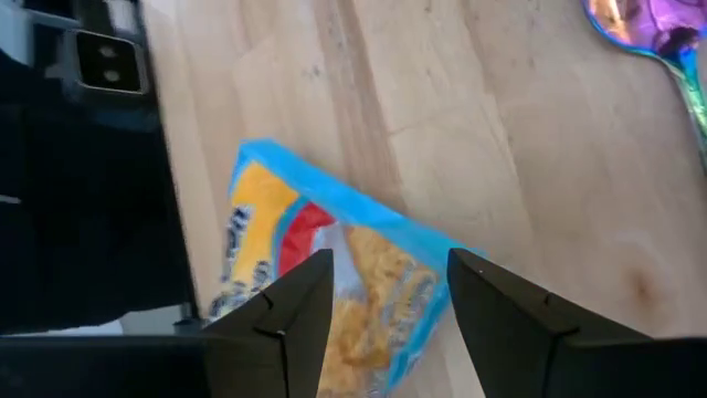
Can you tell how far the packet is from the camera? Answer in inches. about 6.0 inches
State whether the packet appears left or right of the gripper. left
